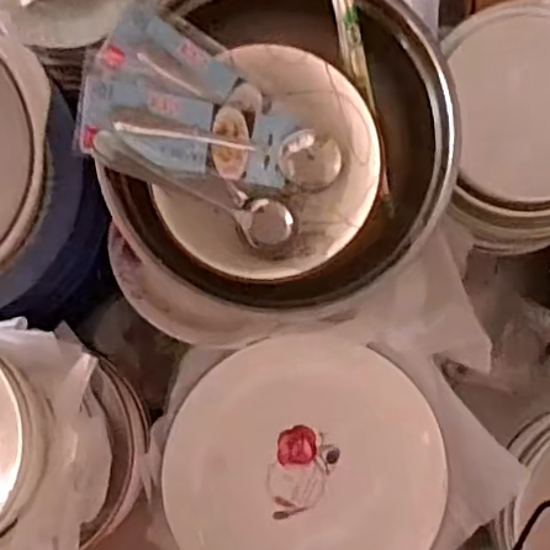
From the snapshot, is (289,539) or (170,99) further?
(289,539)

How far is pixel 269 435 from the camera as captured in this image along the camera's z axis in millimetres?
646

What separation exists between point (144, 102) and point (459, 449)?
0.390 metres

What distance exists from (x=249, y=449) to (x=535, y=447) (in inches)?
10.43

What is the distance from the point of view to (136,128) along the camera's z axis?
0.537 meters

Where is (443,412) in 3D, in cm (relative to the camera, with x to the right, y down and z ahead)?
(15.2, 12.5, 61.5)

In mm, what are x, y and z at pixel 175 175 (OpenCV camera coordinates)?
(-75, -74, 553)

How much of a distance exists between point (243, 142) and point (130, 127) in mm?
87

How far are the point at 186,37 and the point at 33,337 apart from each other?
0.248m

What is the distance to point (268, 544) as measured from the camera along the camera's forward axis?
2.044 ft

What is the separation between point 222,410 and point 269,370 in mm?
57

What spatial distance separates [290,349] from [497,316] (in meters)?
0.263

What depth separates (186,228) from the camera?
1.797 ft

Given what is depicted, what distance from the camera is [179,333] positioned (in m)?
0.637

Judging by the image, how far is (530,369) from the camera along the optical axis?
0.721 metres

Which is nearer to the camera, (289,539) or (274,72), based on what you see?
(274,72)

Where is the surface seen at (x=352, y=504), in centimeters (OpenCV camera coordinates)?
(7.2, 21.4, 62.7)

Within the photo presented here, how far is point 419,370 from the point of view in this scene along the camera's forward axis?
618 millimetres

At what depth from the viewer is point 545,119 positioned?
2.049 feet

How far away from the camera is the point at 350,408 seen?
641 millimetres
